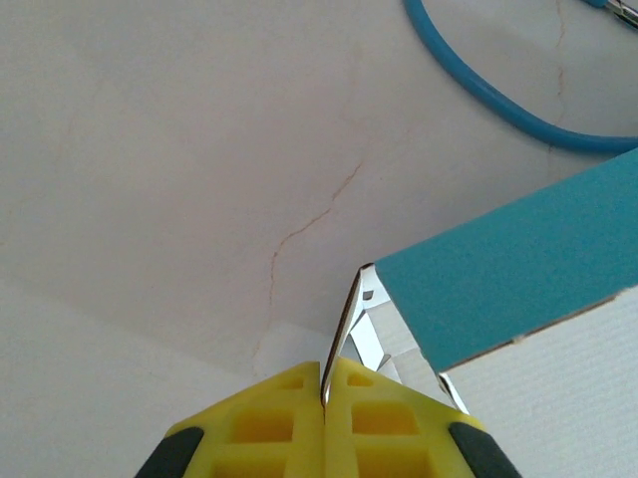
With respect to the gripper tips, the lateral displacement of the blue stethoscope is 12 centimetres right.
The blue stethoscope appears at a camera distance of 21 centimetres.
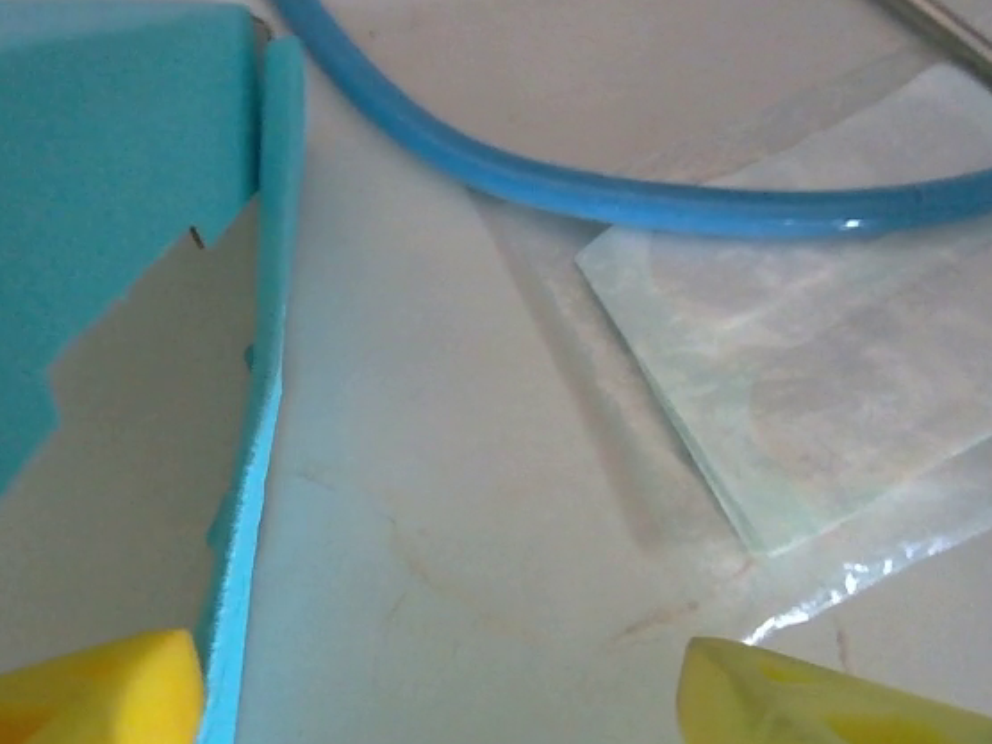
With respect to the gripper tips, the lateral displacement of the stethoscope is 4 centimetres right.
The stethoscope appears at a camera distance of 13 centimetres.
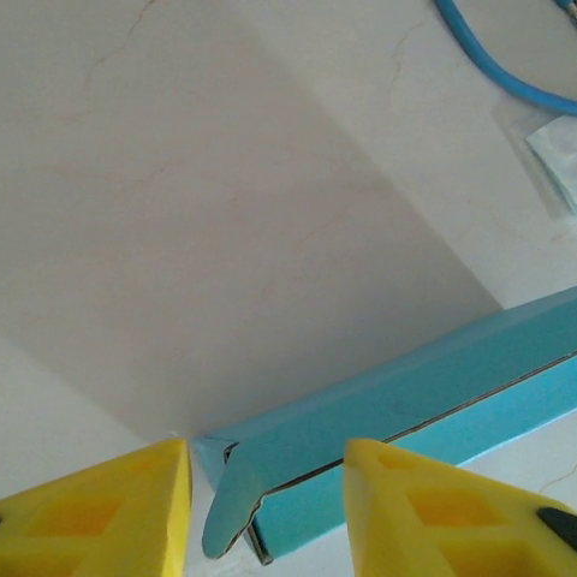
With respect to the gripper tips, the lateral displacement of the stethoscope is 20 centimetres right.
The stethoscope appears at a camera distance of 31 centimetres.
